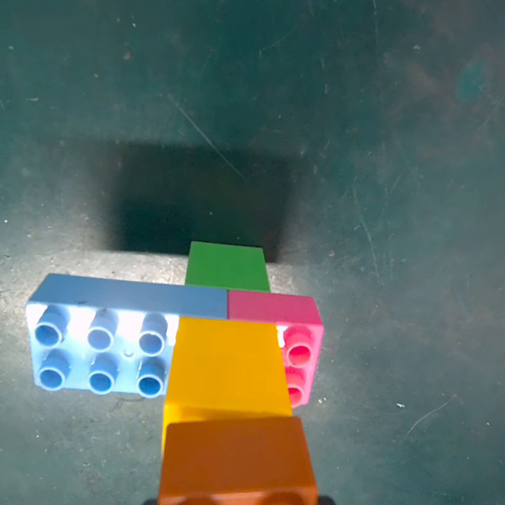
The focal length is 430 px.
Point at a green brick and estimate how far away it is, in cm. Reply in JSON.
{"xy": [223, 266], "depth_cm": 17.0}
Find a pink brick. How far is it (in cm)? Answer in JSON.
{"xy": [291, 312], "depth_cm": 14.3}
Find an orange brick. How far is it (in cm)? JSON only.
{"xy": [239, 494], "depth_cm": 8.4}
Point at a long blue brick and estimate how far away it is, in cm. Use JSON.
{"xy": [102, 325], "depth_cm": 13.7}
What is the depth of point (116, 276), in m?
0.199
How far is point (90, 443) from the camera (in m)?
0.240
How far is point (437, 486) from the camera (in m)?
0.264
